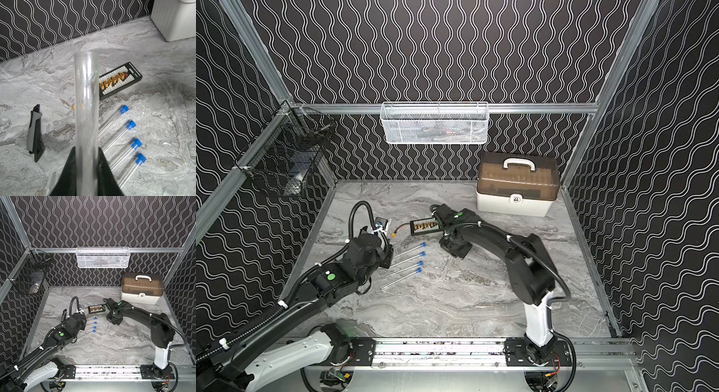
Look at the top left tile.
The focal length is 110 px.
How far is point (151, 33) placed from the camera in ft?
1.466

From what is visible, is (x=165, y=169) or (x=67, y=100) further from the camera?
(x=67, y=100)

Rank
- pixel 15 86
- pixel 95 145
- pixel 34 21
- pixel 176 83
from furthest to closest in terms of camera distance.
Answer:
1. pixel 34 21
2. pixel 15 86
3. pixel 176 83
4. pixel 95 145

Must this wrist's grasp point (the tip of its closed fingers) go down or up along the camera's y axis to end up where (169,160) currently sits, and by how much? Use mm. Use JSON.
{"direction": "down", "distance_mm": 79}

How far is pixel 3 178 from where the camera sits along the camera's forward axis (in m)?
0.265

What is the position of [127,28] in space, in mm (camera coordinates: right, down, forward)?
(126, -285, 478)

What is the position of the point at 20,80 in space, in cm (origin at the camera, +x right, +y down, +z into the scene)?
(-30.6, -6.6, 40.4)

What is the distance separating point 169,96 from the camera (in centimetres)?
32.2

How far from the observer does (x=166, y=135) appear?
279 millimetres

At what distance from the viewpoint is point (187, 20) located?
34.1 centimetres

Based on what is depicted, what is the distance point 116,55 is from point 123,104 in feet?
0.613

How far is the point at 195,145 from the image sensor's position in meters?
0.266

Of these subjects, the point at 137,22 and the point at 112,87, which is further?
the point at 137,22

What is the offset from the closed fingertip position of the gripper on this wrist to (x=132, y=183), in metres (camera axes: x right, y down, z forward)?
(0.080, 0.121, 0.148)

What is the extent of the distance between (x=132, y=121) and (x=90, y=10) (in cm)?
45.3

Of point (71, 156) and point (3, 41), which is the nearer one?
point (71, 156)

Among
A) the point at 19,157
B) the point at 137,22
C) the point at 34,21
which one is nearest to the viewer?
the point at 19,157

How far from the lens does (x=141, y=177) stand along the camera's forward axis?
0.248 metres

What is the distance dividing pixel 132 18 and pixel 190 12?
0.259 m

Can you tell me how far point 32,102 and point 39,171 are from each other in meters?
0.196

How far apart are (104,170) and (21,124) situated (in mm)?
347

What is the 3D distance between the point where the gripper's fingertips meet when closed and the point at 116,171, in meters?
0.196

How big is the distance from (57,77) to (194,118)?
0.412m

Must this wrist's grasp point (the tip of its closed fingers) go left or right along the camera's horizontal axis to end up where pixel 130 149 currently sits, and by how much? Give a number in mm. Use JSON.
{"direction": "right", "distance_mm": 83}

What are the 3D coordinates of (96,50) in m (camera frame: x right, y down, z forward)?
(-0.007, -0.180, 0.434)

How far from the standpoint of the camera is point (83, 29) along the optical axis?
50.0 centimetres

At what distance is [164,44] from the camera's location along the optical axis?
0.410 meters
